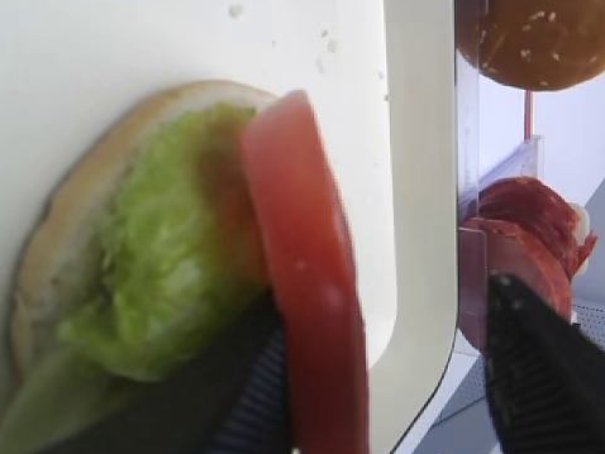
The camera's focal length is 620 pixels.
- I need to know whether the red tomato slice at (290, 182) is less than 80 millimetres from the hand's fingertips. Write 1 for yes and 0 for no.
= 1
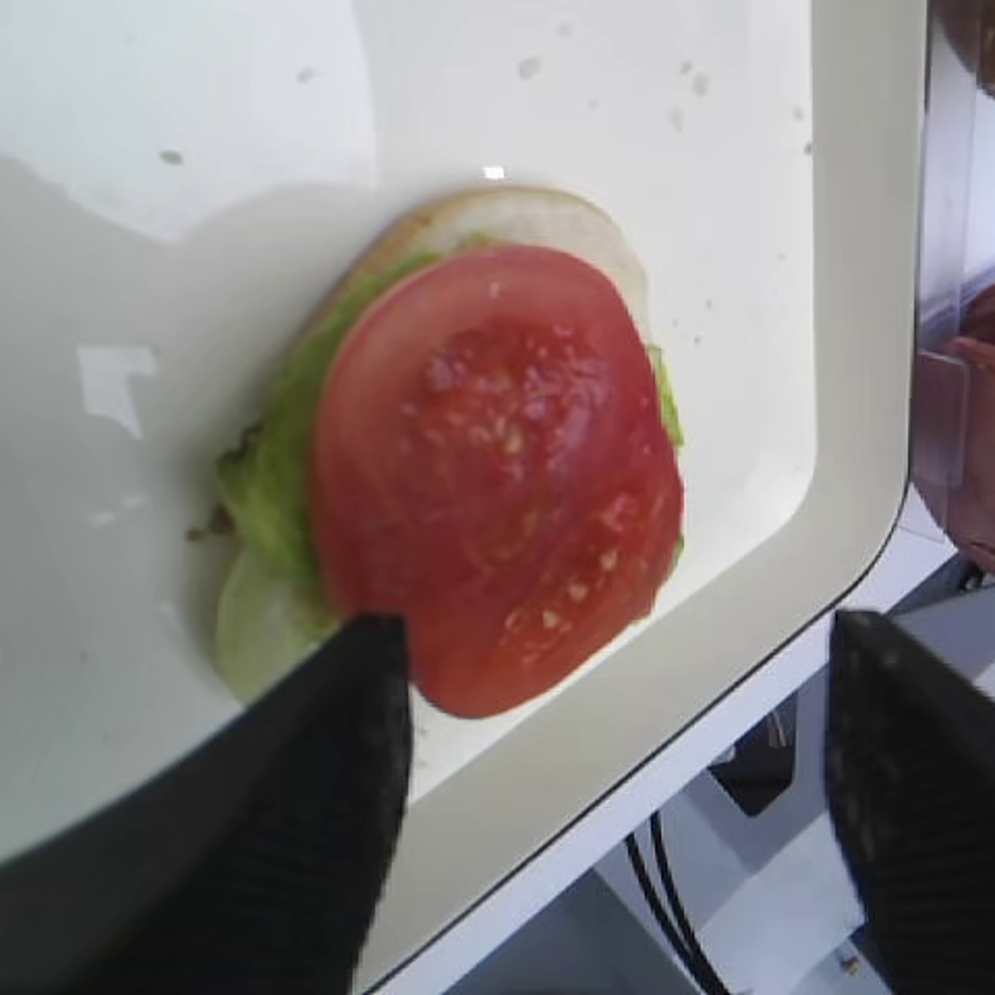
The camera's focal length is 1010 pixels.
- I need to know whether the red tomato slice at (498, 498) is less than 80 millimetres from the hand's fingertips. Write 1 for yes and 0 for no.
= 1
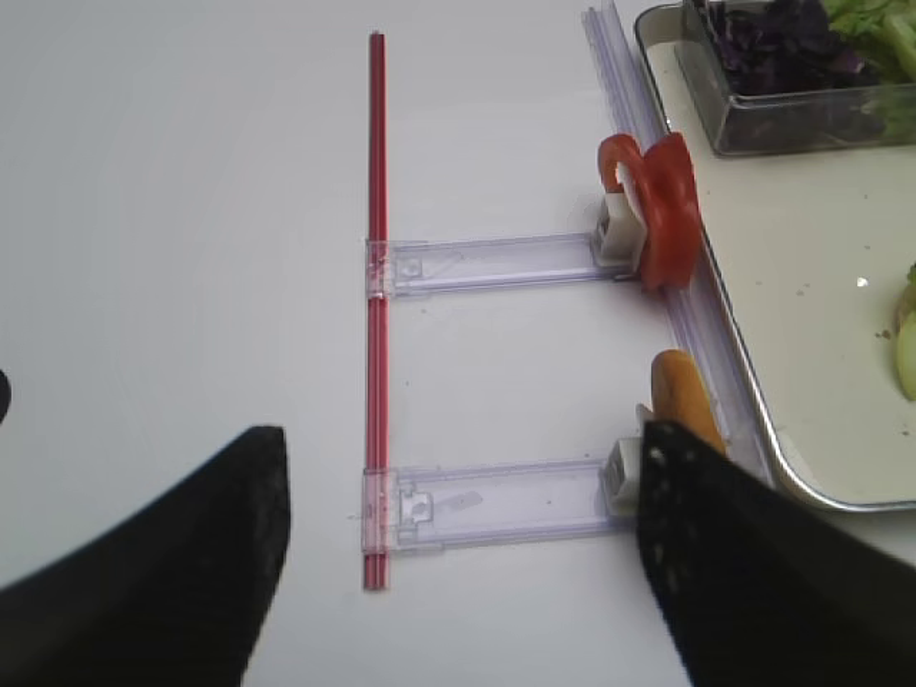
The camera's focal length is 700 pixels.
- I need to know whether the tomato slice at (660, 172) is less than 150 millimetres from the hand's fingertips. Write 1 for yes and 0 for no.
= 0
